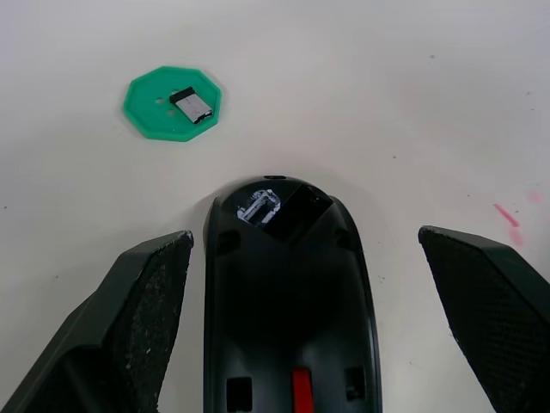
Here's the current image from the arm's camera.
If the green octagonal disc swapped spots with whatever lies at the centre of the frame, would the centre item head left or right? left
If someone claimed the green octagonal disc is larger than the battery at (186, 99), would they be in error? no
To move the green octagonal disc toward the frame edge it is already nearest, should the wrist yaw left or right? right
